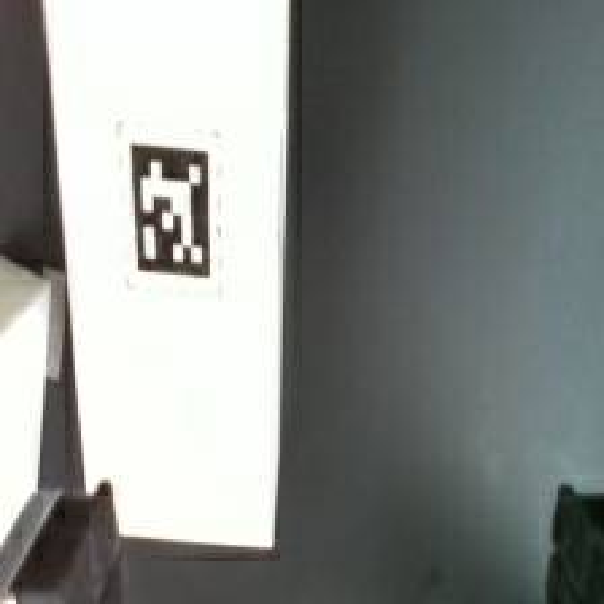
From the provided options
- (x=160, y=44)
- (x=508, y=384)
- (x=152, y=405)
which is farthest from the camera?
(x=508, y=384)

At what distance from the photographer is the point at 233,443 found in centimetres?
12.8

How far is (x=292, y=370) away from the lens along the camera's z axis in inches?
6.15

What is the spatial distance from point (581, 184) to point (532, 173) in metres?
0.016

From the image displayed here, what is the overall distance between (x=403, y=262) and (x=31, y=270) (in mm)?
130

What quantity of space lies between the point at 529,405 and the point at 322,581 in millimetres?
89

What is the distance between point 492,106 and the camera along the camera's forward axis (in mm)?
136

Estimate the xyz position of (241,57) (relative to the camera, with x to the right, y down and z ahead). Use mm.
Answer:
(-16, -33, 105)

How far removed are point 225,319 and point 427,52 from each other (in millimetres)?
78

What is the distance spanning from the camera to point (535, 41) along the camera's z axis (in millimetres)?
132

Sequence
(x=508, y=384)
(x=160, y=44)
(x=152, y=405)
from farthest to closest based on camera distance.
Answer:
(x=508, y=384) > (x=152, y=405) > (x=160, y=44)

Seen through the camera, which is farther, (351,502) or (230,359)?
(351,502)

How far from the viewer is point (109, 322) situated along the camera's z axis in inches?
4.70

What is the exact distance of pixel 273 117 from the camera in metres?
0.107

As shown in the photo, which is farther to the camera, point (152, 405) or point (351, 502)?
point (351, 502)

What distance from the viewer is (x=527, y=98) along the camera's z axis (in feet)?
0.445

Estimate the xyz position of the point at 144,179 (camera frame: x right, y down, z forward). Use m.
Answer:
(-0.042, -0.017, 0.111)

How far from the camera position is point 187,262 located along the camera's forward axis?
116 millimetres

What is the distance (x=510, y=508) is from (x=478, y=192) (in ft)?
0.243

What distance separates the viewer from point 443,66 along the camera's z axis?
0.134m

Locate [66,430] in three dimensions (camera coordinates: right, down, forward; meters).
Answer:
(-0.091, 0.028, 0.163)

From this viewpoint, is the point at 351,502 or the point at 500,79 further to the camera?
the point at 351,502

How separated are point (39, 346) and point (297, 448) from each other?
0.094 metres
